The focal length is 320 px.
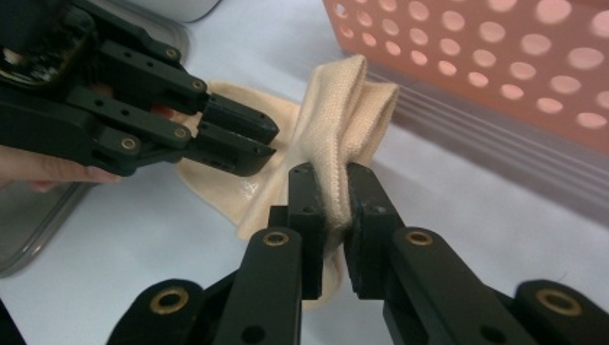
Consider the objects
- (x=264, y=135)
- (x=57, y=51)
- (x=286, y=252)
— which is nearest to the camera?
(x=286, y=252)

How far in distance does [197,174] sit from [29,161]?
0.084 meters

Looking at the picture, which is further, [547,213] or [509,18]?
[547,213]

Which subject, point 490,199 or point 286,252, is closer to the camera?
point 286,252

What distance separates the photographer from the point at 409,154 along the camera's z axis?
0.167m

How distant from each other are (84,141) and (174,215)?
0.285ft

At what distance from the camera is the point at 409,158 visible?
166 millimetres

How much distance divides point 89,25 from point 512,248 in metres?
0.213

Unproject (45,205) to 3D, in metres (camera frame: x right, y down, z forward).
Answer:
(-0.195, 0.025, 0.234)

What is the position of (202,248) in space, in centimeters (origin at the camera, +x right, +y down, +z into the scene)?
(-6.0, 4.5, 18.5)

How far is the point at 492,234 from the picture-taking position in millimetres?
142

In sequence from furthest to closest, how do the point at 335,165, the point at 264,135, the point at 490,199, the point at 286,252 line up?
the point at 264,135
the point at 490,199
the point at 335,165
the point at 286,252

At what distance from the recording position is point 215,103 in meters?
0.159

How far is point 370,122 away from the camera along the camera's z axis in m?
0.100

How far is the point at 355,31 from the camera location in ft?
0.565

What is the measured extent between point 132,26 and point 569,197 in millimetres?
220

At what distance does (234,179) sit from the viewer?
190 millimetres

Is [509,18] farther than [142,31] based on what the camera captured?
No

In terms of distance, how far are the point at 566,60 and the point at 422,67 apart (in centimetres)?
6.4

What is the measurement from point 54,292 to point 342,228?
0.223 meters

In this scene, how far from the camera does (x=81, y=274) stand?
205 millimetres

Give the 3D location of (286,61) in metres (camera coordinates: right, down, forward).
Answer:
(-0.012, -0.076, 0.214)

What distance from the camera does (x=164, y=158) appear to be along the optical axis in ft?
0.464
